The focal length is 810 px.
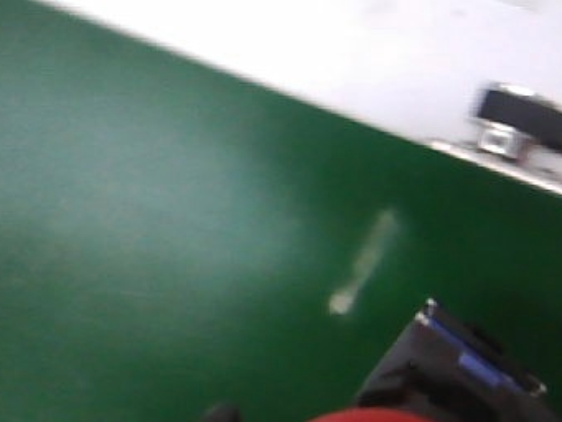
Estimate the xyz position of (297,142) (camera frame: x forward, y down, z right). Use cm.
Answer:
(22.4, -1.9, 0.5)

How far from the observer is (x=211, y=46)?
293 millimetres

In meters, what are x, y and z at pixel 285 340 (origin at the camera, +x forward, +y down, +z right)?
(0.229, 0.037, 0.001)

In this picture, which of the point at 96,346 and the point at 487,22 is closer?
the point at 96,346

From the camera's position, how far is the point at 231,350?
230 millimetres

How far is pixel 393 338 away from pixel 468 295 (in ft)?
0.081

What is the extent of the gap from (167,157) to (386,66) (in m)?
0.101

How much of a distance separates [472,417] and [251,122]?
128 millimetres

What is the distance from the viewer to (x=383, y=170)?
0.733 feet

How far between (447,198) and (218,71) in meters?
0.071

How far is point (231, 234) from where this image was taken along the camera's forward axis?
0.227 m

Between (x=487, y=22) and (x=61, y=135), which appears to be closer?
(x=61, y=135)

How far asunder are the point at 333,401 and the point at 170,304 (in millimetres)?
54

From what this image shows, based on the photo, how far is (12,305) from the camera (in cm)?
23.1

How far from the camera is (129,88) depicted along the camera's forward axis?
225 mm

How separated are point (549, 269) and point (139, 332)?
0.383 ft

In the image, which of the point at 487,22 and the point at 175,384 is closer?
the point at 175,384

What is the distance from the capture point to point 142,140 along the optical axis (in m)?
0.226

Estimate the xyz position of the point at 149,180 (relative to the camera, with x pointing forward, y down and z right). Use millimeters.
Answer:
(227, -8, -36)

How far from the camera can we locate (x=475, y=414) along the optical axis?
11.3 cm

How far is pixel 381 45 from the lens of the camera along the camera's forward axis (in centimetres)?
29.1
